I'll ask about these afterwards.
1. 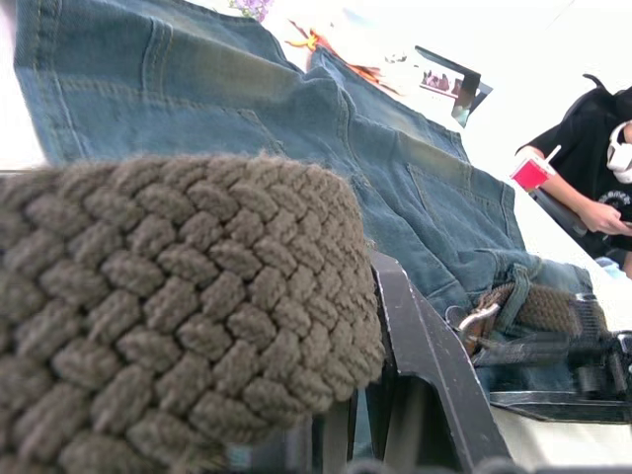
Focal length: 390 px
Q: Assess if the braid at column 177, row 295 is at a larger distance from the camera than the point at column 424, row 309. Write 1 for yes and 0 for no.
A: 0
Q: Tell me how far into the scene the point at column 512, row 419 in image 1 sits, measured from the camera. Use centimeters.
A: 23.7 centimeters.
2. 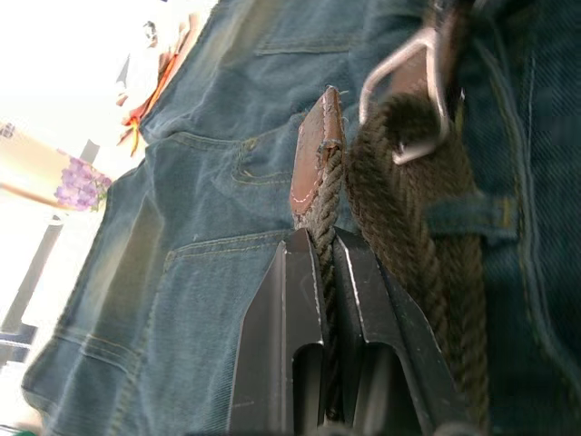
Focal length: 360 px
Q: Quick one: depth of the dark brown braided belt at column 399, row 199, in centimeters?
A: 9.8 centimeters.
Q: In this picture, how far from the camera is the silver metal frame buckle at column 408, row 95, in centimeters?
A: 11.1 centimeters.
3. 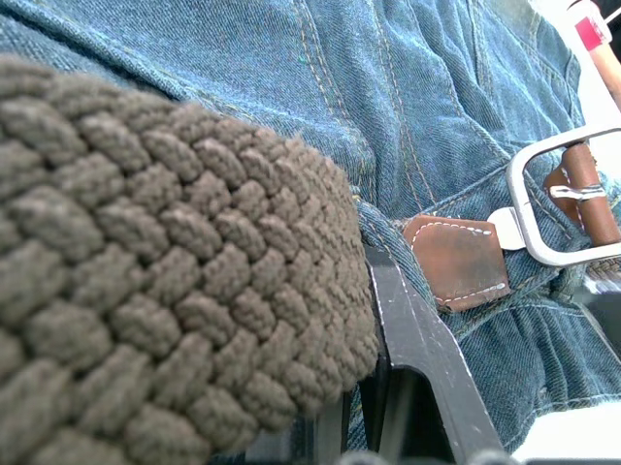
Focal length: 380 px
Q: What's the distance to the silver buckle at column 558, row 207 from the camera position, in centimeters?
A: 13.3 centimeters.
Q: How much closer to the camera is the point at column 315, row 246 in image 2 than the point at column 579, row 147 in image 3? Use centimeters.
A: 4.9 centimeters.
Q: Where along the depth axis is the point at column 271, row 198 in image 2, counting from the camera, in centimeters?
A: 20.2 centimeters.
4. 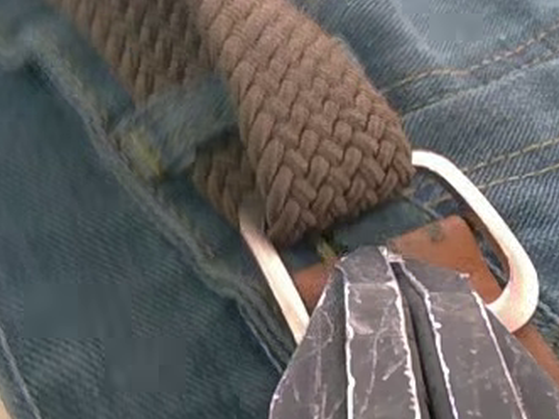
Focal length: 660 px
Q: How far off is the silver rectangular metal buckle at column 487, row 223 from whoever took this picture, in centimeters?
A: 11.3 centimeters.
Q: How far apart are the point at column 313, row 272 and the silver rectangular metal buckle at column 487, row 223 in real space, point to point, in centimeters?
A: 3.2 centimeters.
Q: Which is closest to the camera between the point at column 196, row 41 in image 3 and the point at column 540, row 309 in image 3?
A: The point at column 196, row 41 in image 3.
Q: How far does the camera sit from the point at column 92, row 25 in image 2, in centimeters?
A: 79.5 centimeters.
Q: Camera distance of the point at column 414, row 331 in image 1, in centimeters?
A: 6.5 centimeters.
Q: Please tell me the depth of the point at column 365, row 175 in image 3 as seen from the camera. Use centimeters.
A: 11.8 centimeters.
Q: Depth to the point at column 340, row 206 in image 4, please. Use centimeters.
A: 11.1 centimeters.
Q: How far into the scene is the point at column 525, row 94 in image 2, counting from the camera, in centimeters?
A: 11.8 centimeters.
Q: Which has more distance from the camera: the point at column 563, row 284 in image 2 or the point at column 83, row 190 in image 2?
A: The point at column 83, row 190 in image 2.
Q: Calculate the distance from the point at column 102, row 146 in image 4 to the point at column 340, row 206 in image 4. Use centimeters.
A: 4.9 centimeters.
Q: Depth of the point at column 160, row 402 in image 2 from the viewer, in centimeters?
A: 20.8 centimeters.
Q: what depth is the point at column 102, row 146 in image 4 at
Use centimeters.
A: 12.9 centimeters.
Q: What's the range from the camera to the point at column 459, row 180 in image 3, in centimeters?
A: 13.1 centimeters.
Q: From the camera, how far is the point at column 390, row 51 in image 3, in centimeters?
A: 15.6 centimeters.
